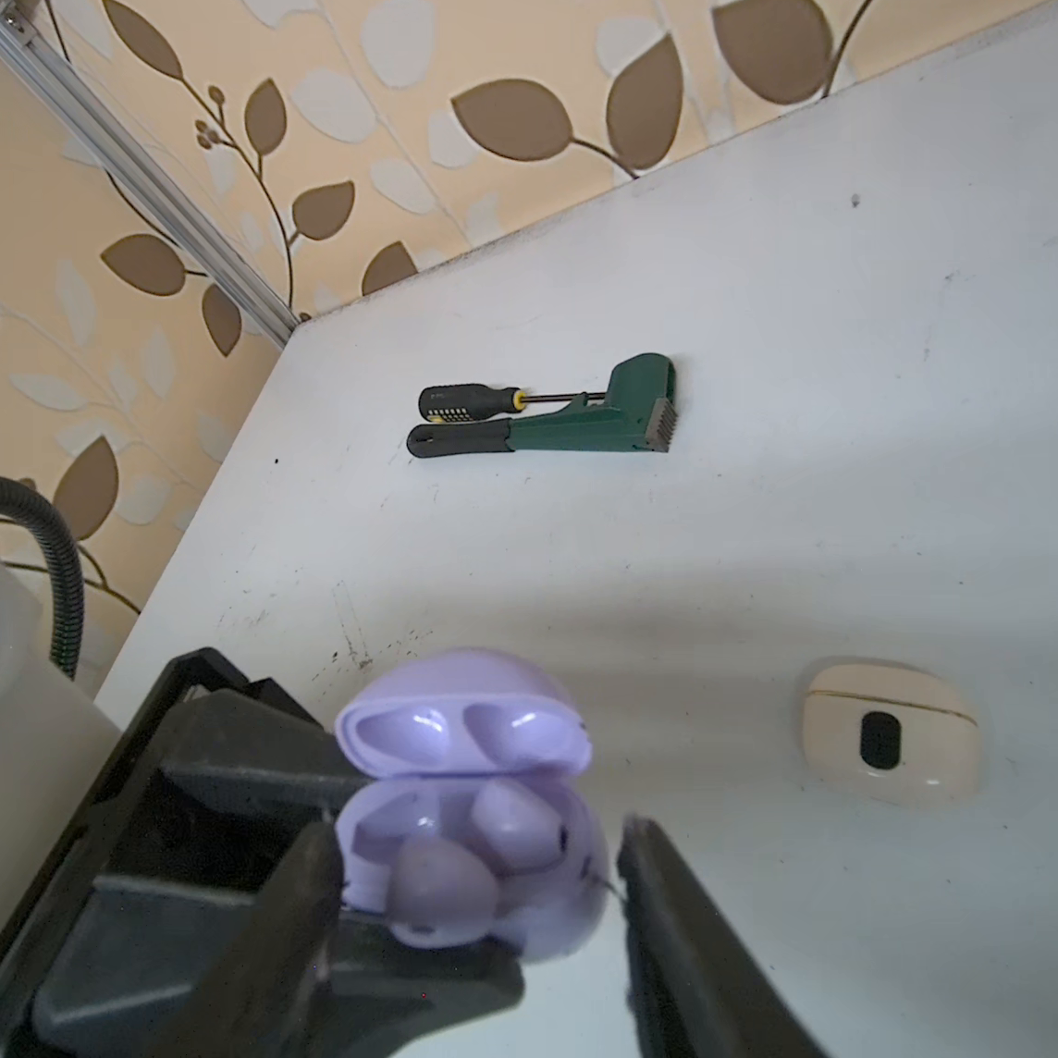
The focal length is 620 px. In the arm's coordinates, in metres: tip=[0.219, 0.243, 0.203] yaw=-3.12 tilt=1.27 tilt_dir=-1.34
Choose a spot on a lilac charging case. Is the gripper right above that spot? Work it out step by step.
Lilac charging case: at (538, 912)
Spot straight below the gripper: (529, 887)
Gap right in the picture ≈ -0.001 m
Gap up in the picture ≈ -0.003 m
Picture right, in the arm's axes = (cos(yaw), sin(yaw)) = (cos(-3.12), sin(-3.12)) = (-1.000, -0.022)
Picture up, in the arm's axes = (-sin(yaw), cos(yaw)) = (0.022, -1.000)
Move = gap right × picture right + gap up × picture up = -0.001 × (-1.000, -0.022) + (-0.003) × (0.022, -1.000) = (0.001, 0.003) m
Goal = tip + move = (0.219, 0.243) + (0.001, 0.003) = (0.220, 0.246) m
Distance to move = √(0.001² + 0.003²) = 0.003 m
Lined up (within 0.02 m)? 0.003 < 0.02, so yes
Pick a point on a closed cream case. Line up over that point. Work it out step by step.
Closed cream case: at (891, 733)
Spot straight below the gripper: (529, 887)
Gap right in the picture ≈ 0.063 m
Gap up in the picture ≈ 0.070 m
Picture right, in the arm's axes = (cos(yaw), sin(yaw)) = (cos(-3.12), sin(-3.12)) = (-1.000, -0.022)
Picture up, in the arm's axes = (-sin(yaw), cos(yaw)) = (0.022, -1.000)
Move = gap right × picture right + gap up × picture up = 0.063 × (-1.000, -0.022) + 0.070 × (0.022, -1.000) = (-0.061, -0.071) m
Goal = tip + move = (0.219, 0.243) + (-0.061, -0.071) = (0.158, 0.172) m
Distance to move = √((-0.061)² + (-0.071)²) = 0.094 m
Lined up before moving (within 0.02 m)? 0.094 ≥ 0.02, so no
